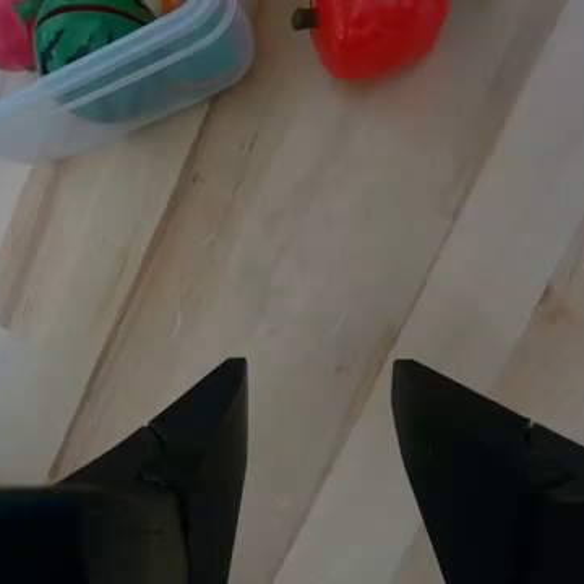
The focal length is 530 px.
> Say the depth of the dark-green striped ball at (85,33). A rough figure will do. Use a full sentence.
The dark-green striped ball at (85,33) sits 23 centimeters from the camera.
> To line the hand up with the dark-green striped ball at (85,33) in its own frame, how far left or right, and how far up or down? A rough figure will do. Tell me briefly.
Move 10 centimeters to the left and 9 centimeters up.
